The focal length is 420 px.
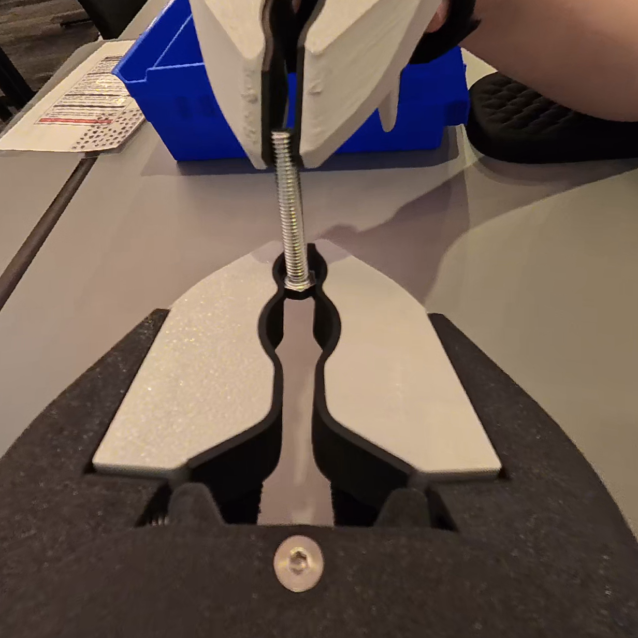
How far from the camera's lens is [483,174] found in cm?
34.1

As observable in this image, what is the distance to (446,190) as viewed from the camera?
1.105 ft

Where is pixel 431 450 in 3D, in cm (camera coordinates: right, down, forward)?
(1.8, 2.0, 7.1)

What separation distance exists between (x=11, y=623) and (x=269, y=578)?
0.03 metres

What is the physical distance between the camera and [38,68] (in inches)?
92.72

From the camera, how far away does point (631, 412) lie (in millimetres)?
235

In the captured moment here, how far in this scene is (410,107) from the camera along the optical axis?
1.065 ft

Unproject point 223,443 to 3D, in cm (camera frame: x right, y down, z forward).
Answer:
(-1.5, 1.9, 6.9)

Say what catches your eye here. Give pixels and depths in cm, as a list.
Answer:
- small silver nut (299, 284): 11.0 cm
- white printed sheet (82, 111): 50.2 cm
- bare forearm (613, 32): 24.9 cm
- grey table (560, 312): 26.9 cm

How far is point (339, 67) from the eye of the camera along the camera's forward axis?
0.08 metres

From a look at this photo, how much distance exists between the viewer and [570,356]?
0.25 metres

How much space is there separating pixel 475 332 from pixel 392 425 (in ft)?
0.71

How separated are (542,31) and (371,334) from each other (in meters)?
0.27

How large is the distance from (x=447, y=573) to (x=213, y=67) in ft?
0.34

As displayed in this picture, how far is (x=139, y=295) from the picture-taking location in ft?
1.07
